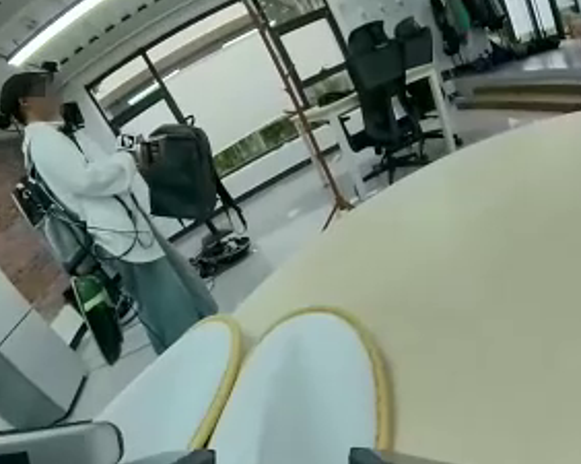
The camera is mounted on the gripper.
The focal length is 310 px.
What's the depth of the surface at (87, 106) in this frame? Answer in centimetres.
386.2 centimetres
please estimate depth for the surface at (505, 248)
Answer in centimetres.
22.2 centimetres
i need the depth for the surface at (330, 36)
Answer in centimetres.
438.4 centimetres
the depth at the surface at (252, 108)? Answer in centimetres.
446.5 centimetres
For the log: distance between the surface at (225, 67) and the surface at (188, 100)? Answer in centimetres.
69.0 centimetres
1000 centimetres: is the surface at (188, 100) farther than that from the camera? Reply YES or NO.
NO
